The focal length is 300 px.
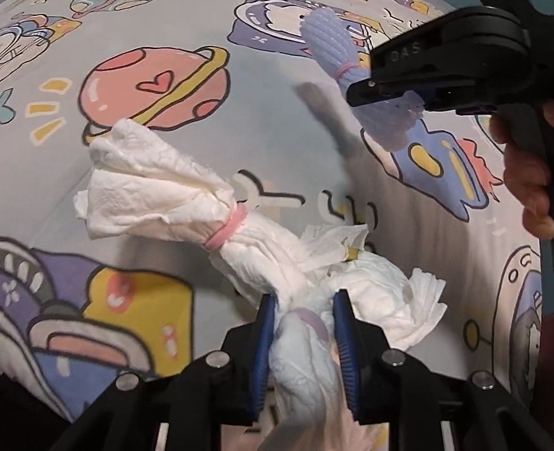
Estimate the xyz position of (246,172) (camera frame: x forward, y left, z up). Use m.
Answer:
(0.220, 0.023, 0.039)

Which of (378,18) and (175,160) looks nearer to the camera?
(175,160)

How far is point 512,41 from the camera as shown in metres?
0.071

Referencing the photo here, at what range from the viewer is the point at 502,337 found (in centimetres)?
20.1

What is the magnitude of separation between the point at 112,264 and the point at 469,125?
462mm

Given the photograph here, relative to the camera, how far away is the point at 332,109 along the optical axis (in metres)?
0.286

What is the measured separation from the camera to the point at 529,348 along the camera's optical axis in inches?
8.02

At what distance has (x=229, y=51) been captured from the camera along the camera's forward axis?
0.301 m

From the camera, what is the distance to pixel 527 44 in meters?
0.068

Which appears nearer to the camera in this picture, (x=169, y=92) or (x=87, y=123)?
(x=87, y=123)

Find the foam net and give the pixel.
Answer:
(331, 39)

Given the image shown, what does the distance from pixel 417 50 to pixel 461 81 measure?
2.6 centimetres

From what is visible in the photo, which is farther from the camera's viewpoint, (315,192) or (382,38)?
(382,38)

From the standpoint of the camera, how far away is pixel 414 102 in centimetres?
18.3

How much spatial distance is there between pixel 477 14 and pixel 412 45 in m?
0.040

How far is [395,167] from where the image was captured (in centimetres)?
26.7

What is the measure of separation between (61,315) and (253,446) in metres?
0.134

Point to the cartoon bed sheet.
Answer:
(59, 102)

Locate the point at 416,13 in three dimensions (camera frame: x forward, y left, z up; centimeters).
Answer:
(59.4, -36.2, 57.8)
